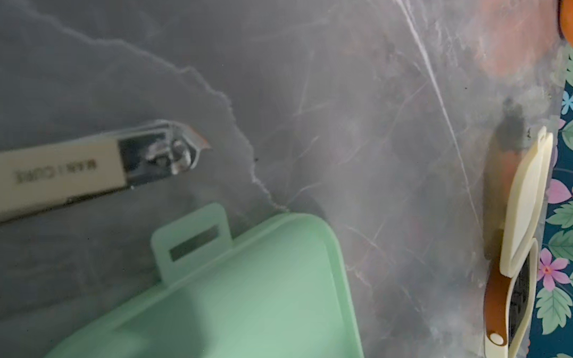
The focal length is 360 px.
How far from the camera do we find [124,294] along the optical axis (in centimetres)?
9.5

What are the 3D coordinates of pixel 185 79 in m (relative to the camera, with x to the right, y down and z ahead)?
(-0.026, -0.025, 0.098)

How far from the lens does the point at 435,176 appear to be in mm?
209

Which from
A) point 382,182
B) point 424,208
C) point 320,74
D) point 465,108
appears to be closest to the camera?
point 320,74

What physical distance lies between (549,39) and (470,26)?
9.31 inches

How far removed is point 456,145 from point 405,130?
0.07 meters

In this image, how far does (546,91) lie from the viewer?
384mm

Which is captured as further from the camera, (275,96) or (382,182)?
(382,182)

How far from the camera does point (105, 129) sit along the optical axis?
0.09 m

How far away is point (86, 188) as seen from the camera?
0.09 meters

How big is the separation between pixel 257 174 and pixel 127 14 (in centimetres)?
5.3

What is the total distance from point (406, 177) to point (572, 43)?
359 millimetres

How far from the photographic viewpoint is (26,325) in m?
0.08

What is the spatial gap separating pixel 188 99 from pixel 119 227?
1.38 inches

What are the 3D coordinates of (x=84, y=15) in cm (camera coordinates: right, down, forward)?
(-4.3, -3.3, 8.2)

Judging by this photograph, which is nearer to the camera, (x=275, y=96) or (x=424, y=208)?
(x=275, y=96)

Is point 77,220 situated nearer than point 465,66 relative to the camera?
Yes

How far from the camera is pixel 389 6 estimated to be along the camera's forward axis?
0.510ft

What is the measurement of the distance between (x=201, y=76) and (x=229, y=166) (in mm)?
25

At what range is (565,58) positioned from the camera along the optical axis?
1.446 ft

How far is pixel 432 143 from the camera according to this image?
0.659 ft

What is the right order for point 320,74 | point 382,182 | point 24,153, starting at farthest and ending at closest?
1. point 382,182
2. point 320,74
3. point 24,153

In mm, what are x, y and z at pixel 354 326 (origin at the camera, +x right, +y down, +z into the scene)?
(31, 62, 156)
